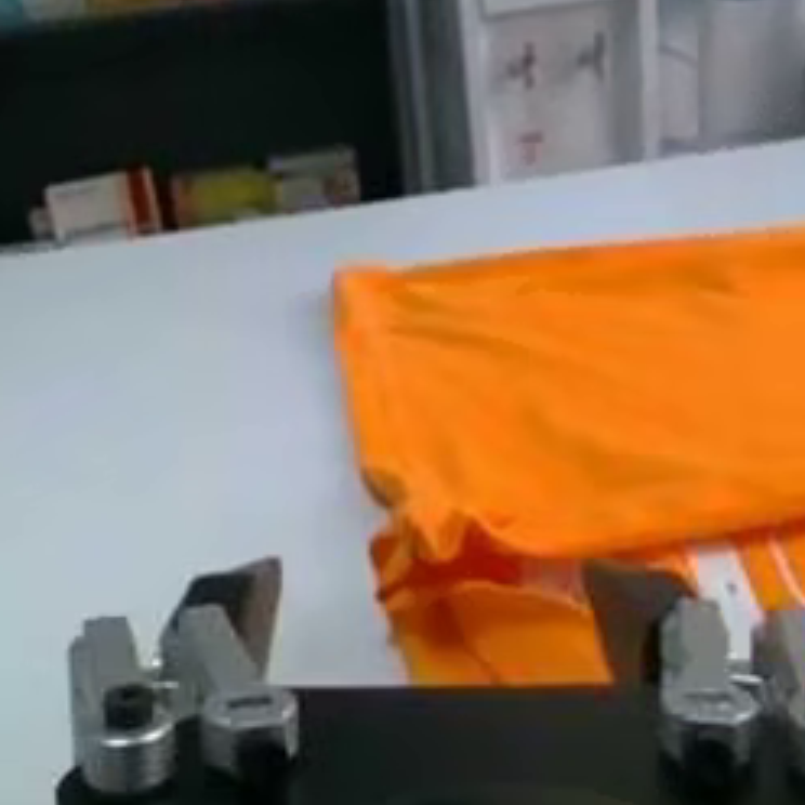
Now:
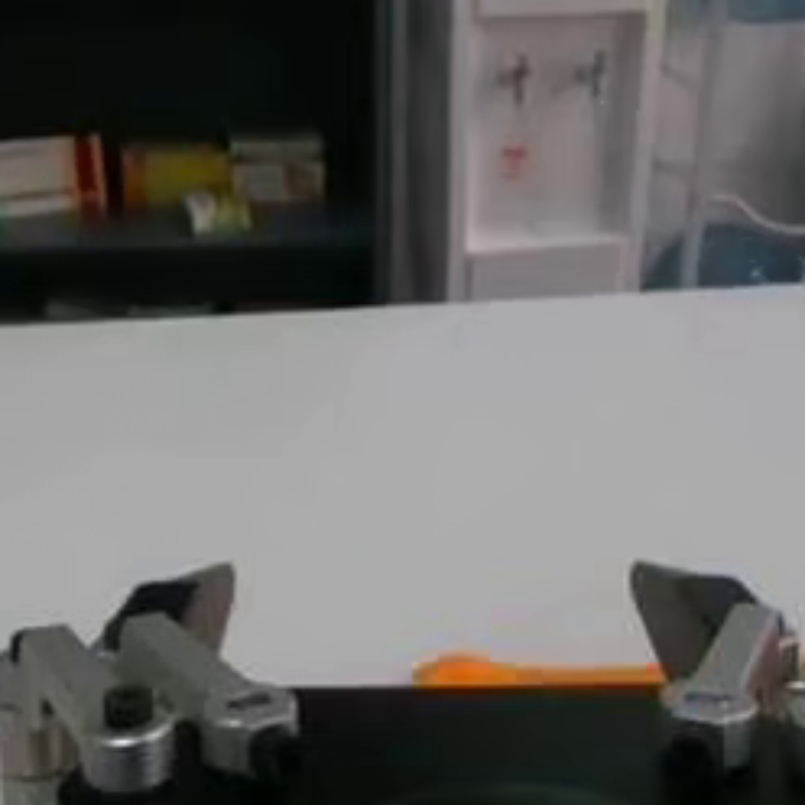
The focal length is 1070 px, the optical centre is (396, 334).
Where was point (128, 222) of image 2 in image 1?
hidden
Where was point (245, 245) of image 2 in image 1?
hidden
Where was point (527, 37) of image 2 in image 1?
[531, 28]
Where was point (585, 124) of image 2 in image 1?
[593, 105]
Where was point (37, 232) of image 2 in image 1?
hidden
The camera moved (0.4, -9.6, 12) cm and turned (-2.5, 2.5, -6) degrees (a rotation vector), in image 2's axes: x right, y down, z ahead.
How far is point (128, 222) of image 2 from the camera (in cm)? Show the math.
Match in image 1: hidden, so can't triangulate
Depth by eye: about 163.0 cm
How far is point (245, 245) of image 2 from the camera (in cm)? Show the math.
Match in image 1: hidden, so can't triangulate
Depth by eye: about 156.3 cm
